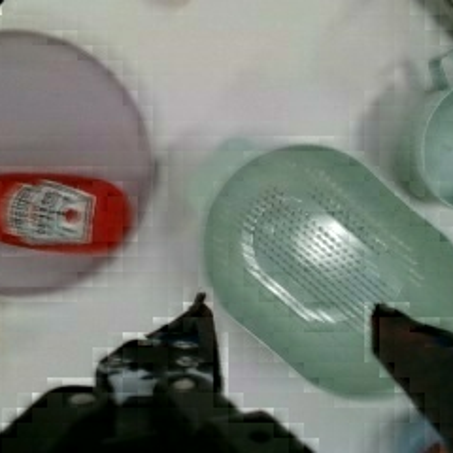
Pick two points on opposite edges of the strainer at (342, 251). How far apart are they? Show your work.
True size ≈ 17.6 cm
Edges: (264, 342), (394, 193)
Size in pixels = √((394 - 264)² + (342 - 193)²) = 198 px
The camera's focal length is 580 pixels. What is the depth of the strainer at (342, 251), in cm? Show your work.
Distance = focal length · true size / size in pixels = 580 · 17.6 / 198 = 51.6 cm
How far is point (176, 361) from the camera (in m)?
0.12
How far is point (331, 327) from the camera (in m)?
0.53
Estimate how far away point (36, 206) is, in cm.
47.8
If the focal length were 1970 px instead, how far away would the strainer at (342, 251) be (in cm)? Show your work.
Distance = focal length · true size / size in pixels = 1970 · 17.6 / 198 = 175.1 cm
